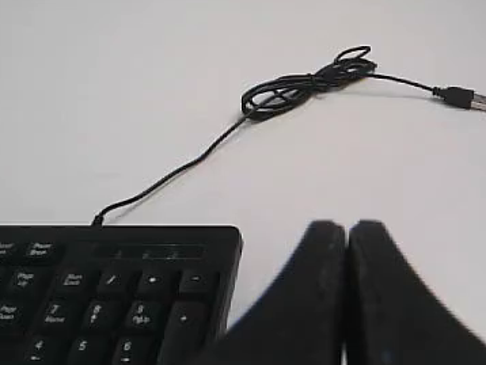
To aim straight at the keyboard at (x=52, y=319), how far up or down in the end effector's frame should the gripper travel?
115 mm down

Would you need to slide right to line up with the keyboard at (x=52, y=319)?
nope

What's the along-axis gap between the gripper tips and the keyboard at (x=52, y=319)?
~150 mm

